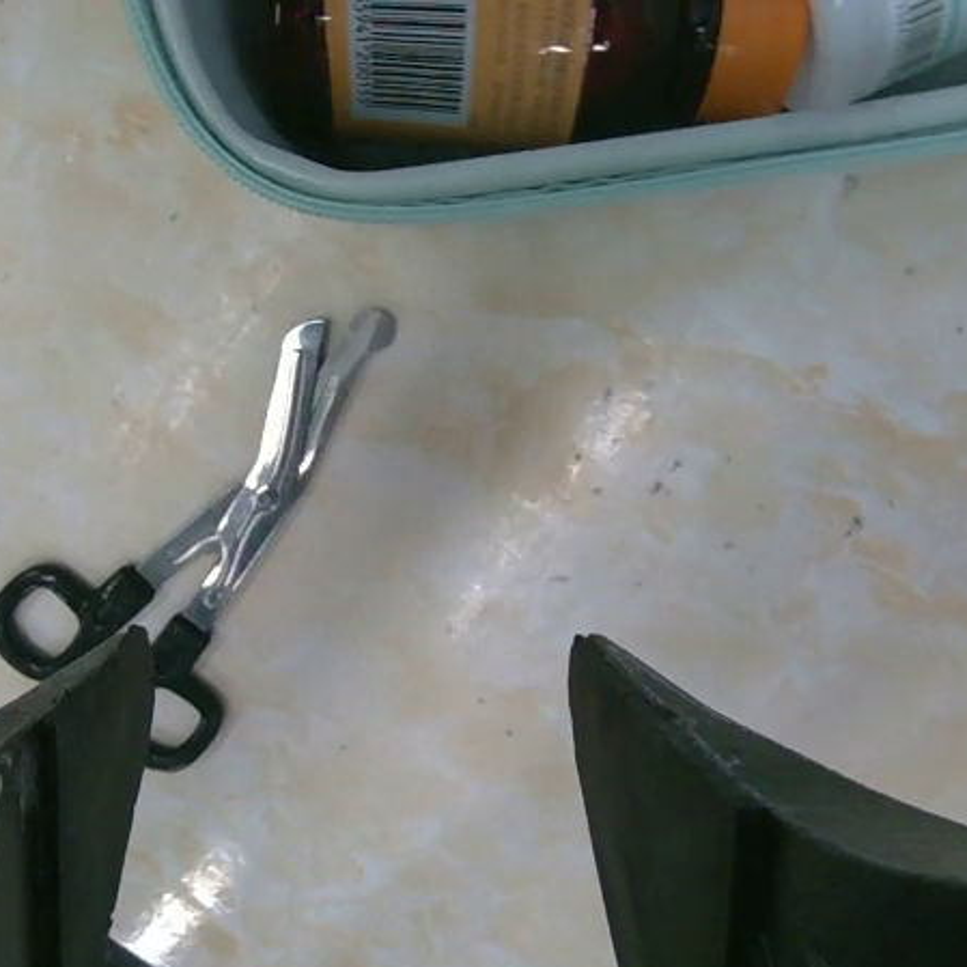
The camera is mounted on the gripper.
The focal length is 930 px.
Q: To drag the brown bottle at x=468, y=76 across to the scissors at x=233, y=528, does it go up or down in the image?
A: down
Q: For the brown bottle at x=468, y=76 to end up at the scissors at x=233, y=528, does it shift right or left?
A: left
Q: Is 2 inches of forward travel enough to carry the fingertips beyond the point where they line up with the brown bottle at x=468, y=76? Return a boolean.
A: False
